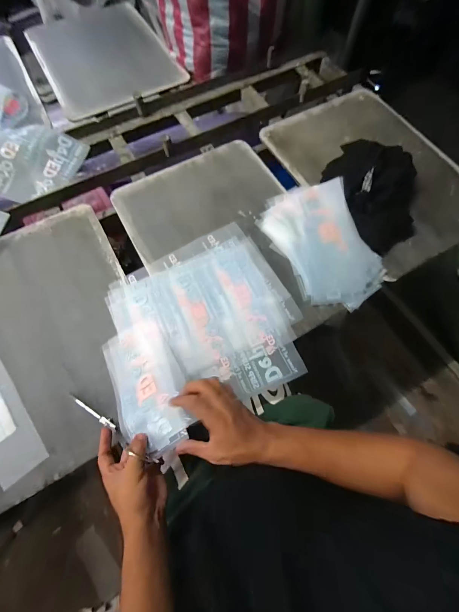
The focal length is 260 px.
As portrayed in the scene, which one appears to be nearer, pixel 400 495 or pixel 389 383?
pixel 400 495

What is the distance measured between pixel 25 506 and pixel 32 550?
16.6 cm

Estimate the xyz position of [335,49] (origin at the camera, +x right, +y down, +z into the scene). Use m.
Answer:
(0.693, -1.668, 1.706)

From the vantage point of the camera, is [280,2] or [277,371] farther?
[280,2]

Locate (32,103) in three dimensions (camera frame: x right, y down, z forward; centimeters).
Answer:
(-61.5, -63.0, 81.6)

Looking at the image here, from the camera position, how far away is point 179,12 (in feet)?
2.522

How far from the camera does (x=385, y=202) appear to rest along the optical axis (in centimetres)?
58.9

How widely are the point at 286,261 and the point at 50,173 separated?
726 mm

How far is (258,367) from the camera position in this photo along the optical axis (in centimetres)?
52.4

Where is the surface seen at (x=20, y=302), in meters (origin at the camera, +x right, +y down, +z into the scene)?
(-0.454, -0.009, 0.570)

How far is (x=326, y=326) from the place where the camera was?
1245mm

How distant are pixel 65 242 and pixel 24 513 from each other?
47.11 inches

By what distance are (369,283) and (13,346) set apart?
30.35 inches

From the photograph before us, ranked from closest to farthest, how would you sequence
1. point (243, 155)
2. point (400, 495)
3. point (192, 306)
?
1. point (400, 495)
2. point (192, 306)
3. point (243, 155)

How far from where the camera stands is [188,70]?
852 mm

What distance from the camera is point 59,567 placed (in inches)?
42.19

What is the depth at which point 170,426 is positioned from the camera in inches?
16.46

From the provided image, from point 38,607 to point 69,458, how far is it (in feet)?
3.715

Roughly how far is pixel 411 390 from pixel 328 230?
3.713ft

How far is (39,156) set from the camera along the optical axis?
0.744 m

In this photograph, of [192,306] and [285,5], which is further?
[285,5]

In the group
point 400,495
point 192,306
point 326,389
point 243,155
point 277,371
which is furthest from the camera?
point 326,389

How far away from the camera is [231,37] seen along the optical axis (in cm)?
77.0
